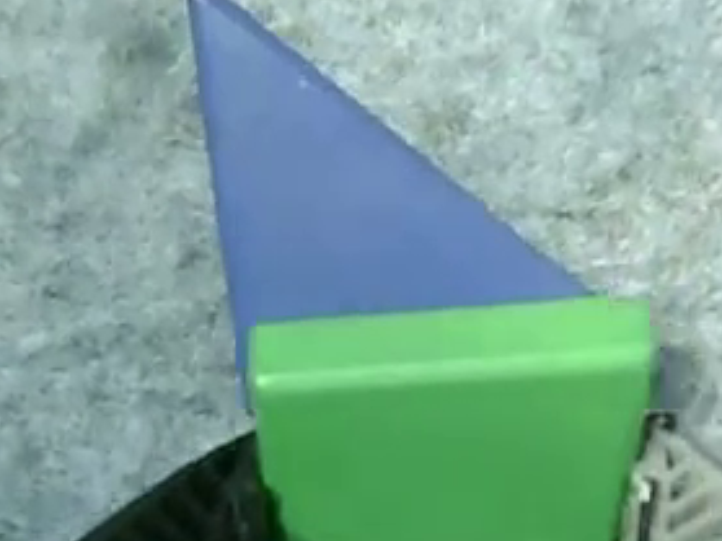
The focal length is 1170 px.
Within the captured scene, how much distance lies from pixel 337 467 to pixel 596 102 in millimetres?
49

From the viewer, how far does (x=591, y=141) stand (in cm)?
13.0

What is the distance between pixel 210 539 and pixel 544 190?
0.05 meters

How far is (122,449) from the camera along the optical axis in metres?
0.14

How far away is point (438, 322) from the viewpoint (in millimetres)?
120

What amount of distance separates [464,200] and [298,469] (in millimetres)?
33

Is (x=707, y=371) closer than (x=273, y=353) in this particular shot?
No

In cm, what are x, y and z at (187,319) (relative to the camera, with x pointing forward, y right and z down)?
(13.7, -2.0, 0.6)

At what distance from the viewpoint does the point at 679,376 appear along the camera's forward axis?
136 mm

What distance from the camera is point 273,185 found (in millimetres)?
123

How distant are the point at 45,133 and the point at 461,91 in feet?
0.15

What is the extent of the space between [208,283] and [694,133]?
0.06 metres

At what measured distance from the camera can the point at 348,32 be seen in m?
0.13

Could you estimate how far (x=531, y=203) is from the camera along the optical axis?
0.13 meters

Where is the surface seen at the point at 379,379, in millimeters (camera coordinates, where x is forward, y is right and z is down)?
(114, 2, 11)

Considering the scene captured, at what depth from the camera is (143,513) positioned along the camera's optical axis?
0.11m

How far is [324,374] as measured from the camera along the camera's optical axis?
0.11m

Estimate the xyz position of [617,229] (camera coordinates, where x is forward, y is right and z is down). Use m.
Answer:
(0.132, 0.029, -0.005)

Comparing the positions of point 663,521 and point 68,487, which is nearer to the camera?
point 663,521

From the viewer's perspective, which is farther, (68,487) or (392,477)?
(68,487)

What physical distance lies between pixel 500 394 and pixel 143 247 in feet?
0.15
